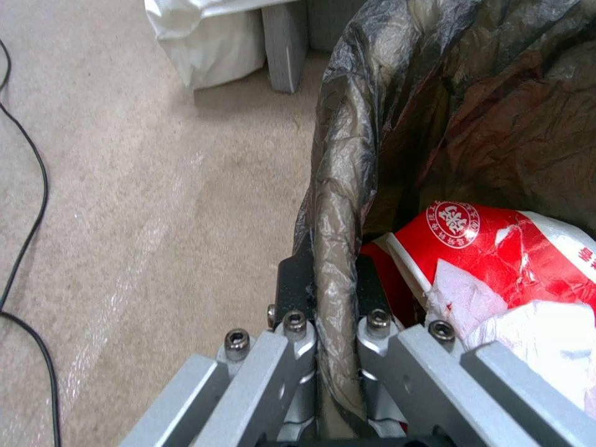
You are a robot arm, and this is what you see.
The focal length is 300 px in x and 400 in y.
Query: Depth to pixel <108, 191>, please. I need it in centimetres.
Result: 60 centimetres
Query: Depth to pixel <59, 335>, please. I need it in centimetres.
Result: 48 centimetres
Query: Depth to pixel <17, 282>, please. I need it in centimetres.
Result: 53 centimetres
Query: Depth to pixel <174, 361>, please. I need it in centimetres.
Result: 44 centimetres
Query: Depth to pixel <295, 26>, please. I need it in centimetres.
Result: 63 centimetres
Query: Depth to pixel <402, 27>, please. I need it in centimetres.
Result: 14 centimetres
